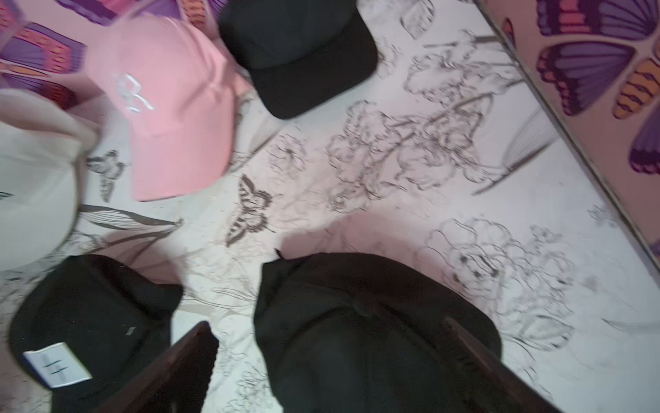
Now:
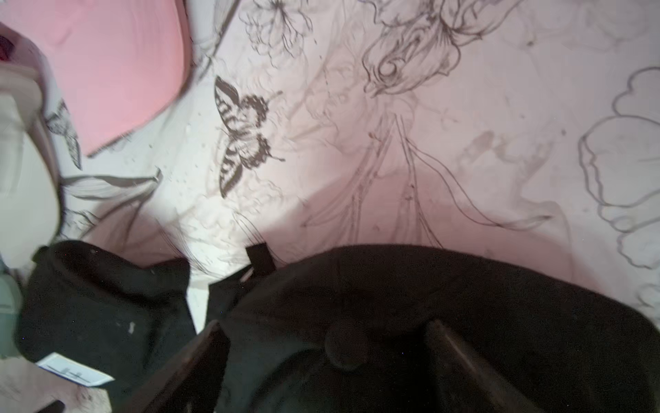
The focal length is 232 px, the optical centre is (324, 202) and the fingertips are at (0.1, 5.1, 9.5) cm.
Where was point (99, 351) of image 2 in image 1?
[97, 346]
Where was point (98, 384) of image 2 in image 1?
[69, 385]
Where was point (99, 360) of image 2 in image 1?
[90, 356]
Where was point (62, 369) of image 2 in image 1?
[53, 361]
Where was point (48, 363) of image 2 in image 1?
[47, 352]
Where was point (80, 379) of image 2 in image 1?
[57, 376]
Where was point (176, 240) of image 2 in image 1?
[178, 271]
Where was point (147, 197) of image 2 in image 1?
[163, 235]
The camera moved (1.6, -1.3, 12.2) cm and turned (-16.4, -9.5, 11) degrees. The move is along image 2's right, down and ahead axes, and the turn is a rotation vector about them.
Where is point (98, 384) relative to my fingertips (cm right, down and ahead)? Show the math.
In image 1: (69, 385)
Lens distortion: small
Without the rotation = (69, 385) rotated by (16.4, 9.5, -11) degrees = (194, 309)
Parallax in x = 194 - 98 = 96 px
Pixels from centre = 194 - 324 = -130 px
Depth = (focal length * move right - pixels from centre * move ahead) / parallax = (232 * 1.6 - (-130) * 12.2) / 96 = (371.2 - (-1586)) / 96 = 1957.2 / 96 = 20.4 cm
Right of the camera ≈ -19.9 cm
Down from the camera ≈ 15.0 cm
From the fingertips = (right, down, depth) - fingertips = (-19.9, 15.0, 20.4) - (0.1, 5.1, 9.5) = (-20.0, 9.9, 10.9) cm
Between the fingers? no
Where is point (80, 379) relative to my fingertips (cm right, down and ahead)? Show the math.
In image 1: (57, 376)
Lens distortion: small
Without the rotation = (57, 376) rotated by (16.4, 9.5, -11) degrees = (184, 304)
Parallax in x = 184 - 80 = 104 px
Pixels from centre = 184 - 324 = -140 px
Depth = (focal length * move right - pixels from centre * move ahead) / parallax = (232 * 1.6 - (-140) * 12.2) / 104 = (371.2 - (-1708)) / 104 = 2079.2 / 104 = 20.0 cm
Right of the camera ≈ -21.0 cm
Down from the camera ≈ 14.3 cm
From the fingertips = (right, down, depth) - fingertips = (-21.0, 14.3, 20.0) - (0.1, 5.1, 9.5) = (-21.1, 9.2, 10.5) cm
Between the fingers? no
